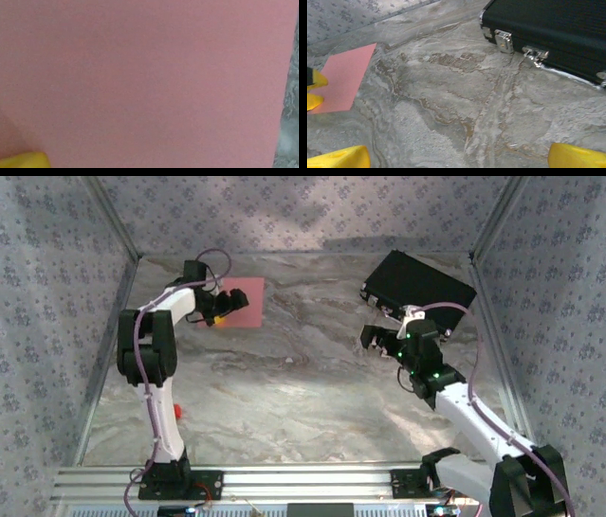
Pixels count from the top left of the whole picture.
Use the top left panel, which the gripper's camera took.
### In the tool frame, what's the up-or-down component of the offset to the paper seen at <117, 27> from the tool axis?
A. up by 0.036 m
B. down by 0.036 m
A

### Sideways distance, fingertips to the paper seen at <117, 27>?
A. left by 0.022 m
B. right by 0.022 m
A

### Forward distance along the gripper's axis, fingertips to the paper seen at <117, 27>?
A. 0.053 m
B. 0.031 m
B

